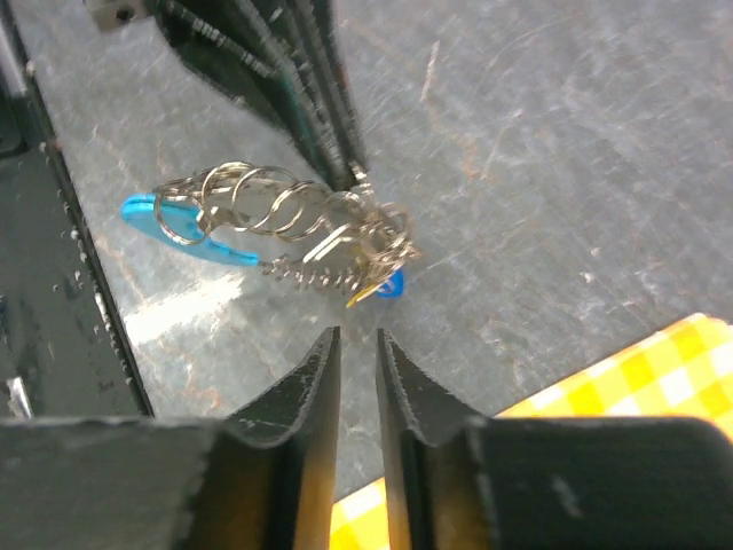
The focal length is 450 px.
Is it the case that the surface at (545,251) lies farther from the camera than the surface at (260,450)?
Yes.
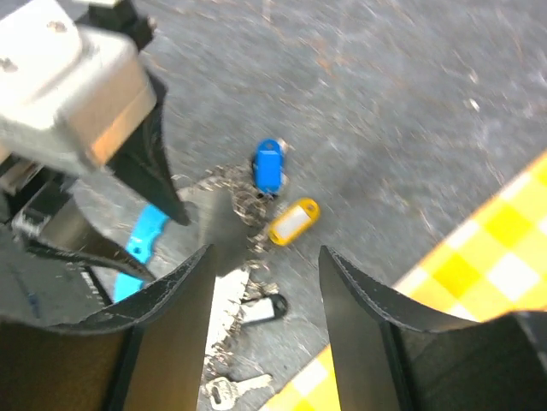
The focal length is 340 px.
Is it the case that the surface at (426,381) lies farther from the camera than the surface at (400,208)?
No.
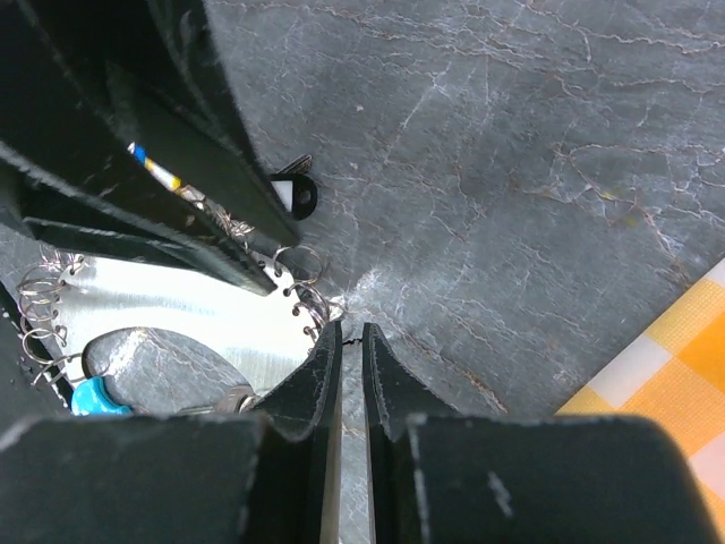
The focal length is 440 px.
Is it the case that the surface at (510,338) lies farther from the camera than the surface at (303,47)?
No.
